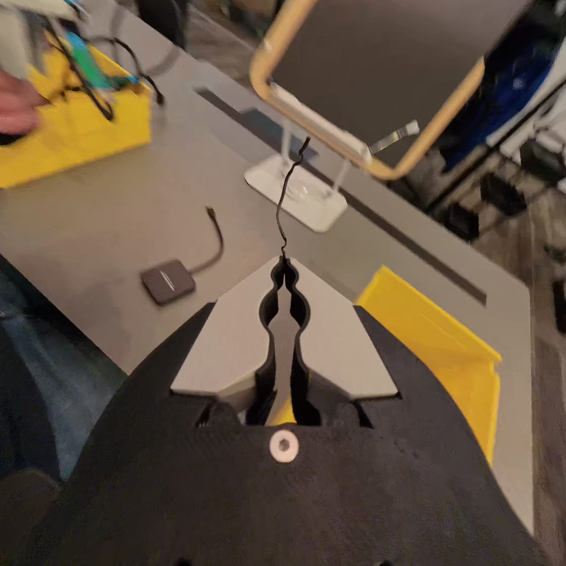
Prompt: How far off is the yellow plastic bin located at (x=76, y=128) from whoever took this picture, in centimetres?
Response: 38.7 cm

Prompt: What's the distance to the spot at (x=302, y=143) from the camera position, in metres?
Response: 0.702 m

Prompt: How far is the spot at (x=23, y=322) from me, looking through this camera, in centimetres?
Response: 31.5 cm

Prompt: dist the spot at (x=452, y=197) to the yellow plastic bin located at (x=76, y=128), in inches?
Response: 115.3 in

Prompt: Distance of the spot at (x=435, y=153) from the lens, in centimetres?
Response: 284.6 cm

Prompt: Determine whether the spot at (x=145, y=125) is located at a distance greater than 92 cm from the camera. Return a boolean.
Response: false

